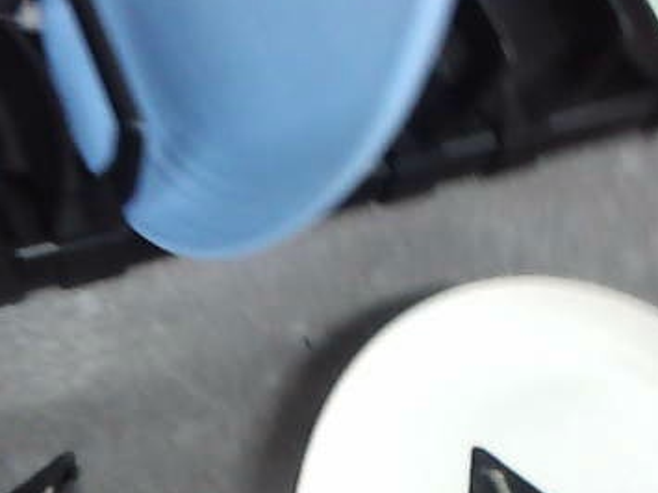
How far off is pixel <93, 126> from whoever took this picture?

Estimated at 30 cm.

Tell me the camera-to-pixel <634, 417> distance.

Maybe 33 cm.

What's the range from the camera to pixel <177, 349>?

Around 29 cm.

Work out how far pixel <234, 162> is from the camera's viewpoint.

Its depth is about 28 cm.

